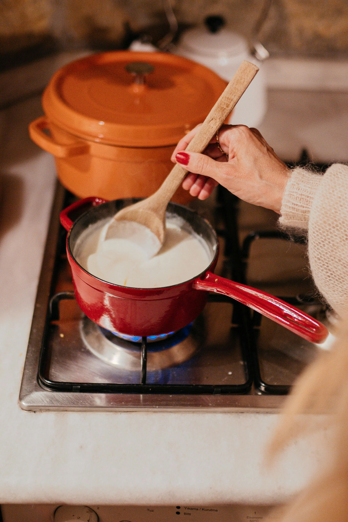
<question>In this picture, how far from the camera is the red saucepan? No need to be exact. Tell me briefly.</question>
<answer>Relative to the camera, the red saucepan sits at a depth of 79 cm.</answer>
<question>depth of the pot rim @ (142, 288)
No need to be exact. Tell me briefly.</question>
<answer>The pot rim @ (142, 288) has a depth from the camera of 78 cm.</answer>
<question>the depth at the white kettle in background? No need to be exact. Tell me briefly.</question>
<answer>From the viewpoint of this photo, the white kettle in background is 122 cm away.</answer>
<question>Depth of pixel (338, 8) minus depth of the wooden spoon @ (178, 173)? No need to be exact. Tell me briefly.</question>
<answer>The front-to-back separation from the wooden spoon @ (178, 173) back to pixel (338, 8) is 42 cm.</answer>
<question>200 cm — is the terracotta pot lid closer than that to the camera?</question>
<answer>yes</answer>
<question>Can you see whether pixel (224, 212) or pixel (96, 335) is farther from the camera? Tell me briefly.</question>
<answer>When pixel (224, 212) and pixel (96, 335) are compared by camera distance, the farther is pixel (224, 212).</answer>
